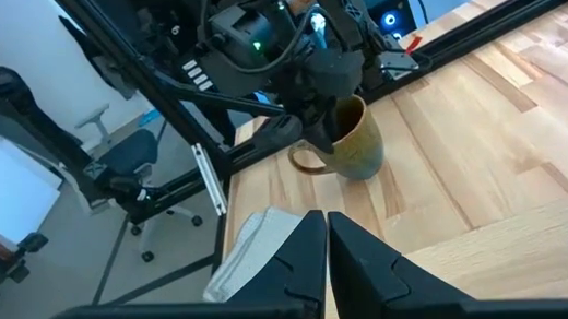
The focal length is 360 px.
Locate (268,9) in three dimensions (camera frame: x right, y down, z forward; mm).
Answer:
(-15, -150, 361)

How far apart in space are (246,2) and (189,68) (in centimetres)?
160.3

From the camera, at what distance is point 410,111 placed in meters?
0.619

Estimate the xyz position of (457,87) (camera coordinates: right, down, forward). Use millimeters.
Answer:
(295, -122, 596)

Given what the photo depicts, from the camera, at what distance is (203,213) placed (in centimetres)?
237.9

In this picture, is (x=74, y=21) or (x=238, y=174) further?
(x=238, y=174)

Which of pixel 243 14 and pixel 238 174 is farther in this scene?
pixel 238 174

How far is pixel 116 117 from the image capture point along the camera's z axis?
409.2cm

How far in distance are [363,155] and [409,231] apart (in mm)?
126

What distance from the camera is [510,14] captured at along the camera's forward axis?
63.5 cm

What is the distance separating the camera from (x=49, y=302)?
2.660 meters

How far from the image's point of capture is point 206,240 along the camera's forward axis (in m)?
2.149

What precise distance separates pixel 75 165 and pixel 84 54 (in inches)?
143.14

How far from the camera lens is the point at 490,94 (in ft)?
1.783

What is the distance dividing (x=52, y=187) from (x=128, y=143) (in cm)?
220.9

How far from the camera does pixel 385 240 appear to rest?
0.466 metres

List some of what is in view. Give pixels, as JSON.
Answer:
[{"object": "handle", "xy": [319, 170]}]
